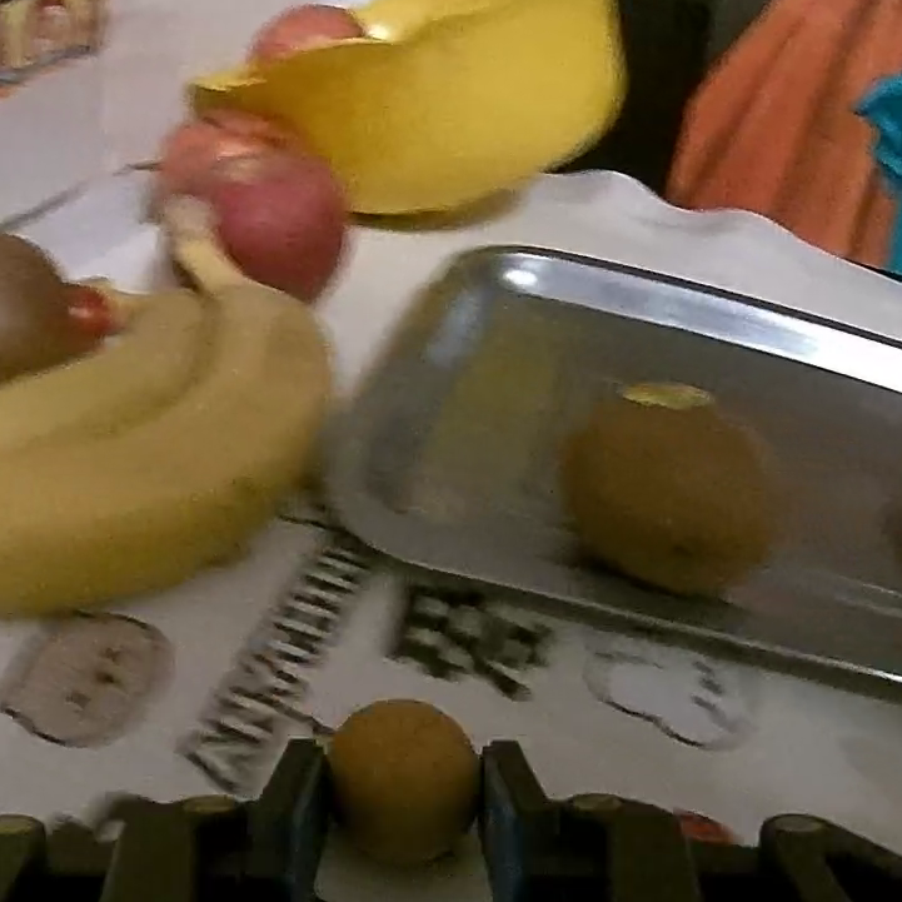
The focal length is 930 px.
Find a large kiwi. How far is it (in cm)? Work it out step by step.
Location: (667, 489)
Endpoints: (563, 490), (772, 490)
Size in pixels = 772 − 563 = 209 px
Real size ≈ 4.8 cm
Depth = focal length × real size / size in pixels = 930 × 4.8 / 209 = 21.4 cm
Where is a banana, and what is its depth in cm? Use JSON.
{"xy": [55, 523], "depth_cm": 18.6}
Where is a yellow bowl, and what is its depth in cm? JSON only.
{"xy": [487, 76], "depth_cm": 34.5}
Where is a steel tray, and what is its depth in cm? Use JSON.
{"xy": [444, 449], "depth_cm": 26.9}
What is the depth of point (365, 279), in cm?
37.3
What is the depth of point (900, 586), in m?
0.244
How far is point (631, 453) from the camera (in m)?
0.203
